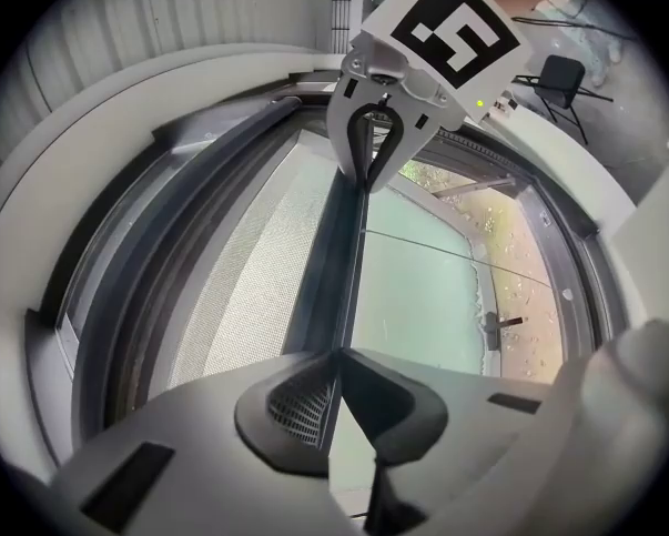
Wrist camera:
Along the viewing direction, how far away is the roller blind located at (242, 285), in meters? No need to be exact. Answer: About 0.24m.
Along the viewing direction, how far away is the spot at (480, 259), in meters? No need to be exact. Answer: About 0.53m.
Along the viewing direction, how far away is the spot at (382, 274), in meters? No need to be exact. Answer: About 0.35m.
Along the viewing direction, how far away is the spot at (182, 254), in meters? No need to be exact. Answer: About 0.14m.
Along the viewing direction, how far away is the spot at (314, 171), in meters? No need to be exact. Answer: About 0.41m.
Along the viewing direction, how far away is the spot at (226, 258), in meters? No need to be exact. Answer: About 0.24m.
